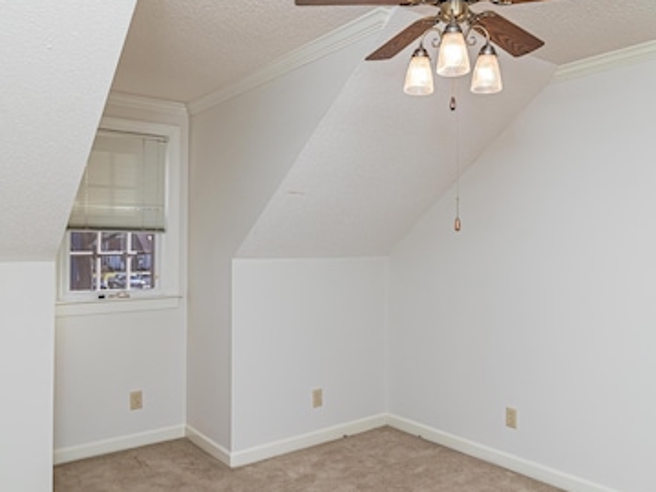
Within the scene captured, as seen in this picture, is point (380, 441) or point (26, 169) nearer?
point (26, 169)

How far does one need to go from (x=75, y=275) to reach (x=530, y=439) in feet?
9.58

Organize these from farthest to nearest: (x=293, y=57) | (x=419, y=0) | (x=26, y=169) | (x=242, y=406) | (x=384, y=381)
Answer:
(x=384, y=381), (x=242, y=406), (x=293, y=57), (x=26, y=169), (x=419, y=0)

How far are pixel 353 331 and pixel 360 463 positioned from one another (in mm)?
938

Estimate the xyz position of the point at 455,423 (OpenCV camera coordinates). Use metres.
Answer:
(0.84, 1.16, 3.72)

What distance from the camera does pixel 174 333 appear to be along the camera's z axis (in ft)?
13.4

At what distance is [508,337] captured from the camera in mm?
3403

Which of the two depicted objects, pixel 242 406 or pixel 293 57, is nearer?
pixel 293 57

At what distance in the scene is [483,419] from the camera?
3.53m

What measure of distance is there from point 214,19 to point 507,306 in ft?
7.15

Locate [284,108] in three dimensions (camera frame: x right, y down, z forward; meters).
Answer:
(-0.22, -0.72, 3.19)

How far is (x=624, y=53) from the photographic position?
284 centimetres

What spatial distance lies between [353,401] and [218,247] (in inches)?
55.9

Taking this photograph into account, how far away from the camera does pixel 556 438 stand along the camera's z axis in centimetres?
311

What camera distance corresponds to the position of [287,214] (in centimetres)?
340

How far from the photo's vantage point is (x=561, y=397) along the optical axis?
309 cm

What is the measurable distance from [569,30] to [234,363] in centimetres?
253

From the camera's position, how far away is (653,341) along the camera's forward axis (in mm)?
2721

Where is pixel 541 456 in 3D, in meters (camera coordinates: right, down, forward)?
(1.21, 1.19, 3.18)

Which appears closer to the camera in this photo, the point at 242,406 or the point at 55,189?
the point at 55,189

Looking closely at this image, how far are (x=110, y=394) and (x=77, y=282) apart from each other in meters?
0.73

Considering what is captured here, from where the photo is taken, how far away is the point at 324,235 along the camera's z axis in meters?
3.72

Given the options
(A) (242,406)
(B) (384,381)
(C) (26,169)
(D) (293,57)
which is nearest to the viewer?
(C) (26,169)
